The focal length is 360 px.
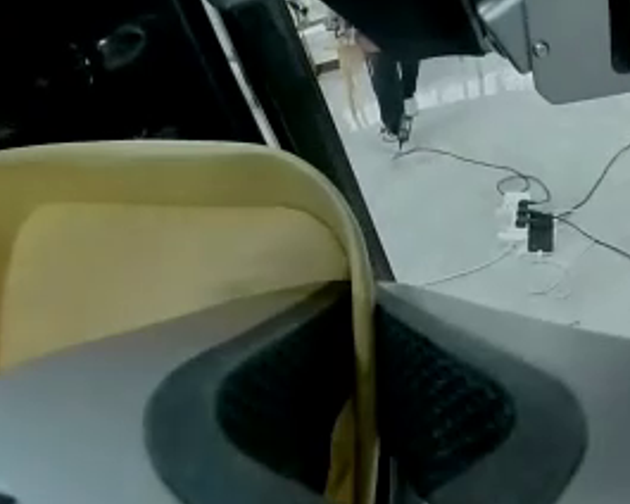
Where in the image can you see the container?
[127, 265]

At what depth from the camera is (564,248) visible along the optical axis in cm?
120.4

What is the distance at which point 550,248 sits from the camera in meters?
1.227

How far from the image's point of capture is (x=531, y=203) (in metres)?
1.398

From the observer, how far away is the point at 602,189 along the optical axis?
1291 millimetres

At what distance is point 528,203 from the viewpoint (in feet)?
4.594

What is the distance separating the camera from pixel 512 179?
153.0cm

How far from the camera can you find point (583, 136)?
1528 millimetres
